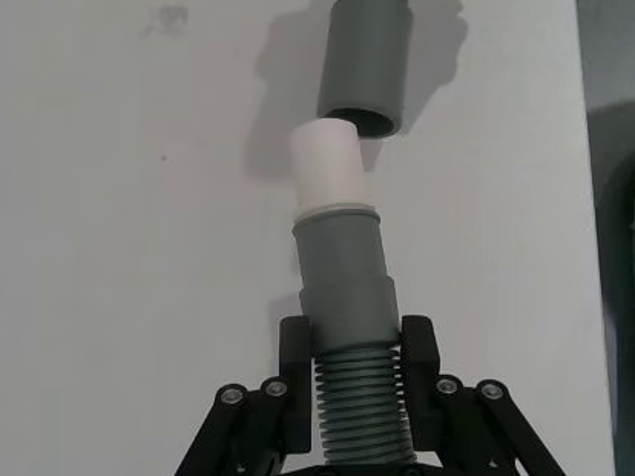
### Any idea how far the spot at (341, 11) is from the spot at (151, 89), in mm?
around 144 mm

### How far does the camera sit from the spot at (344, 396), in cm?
around 15.9 cm

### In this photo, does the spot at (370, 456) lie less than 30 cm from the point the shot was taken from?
yes

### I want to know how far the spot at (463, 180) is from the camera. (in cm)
around 26.6 cm

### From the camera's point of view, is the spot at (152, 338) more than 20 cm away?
yes

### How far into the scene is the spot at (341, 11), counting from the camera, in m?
around 0.188 m

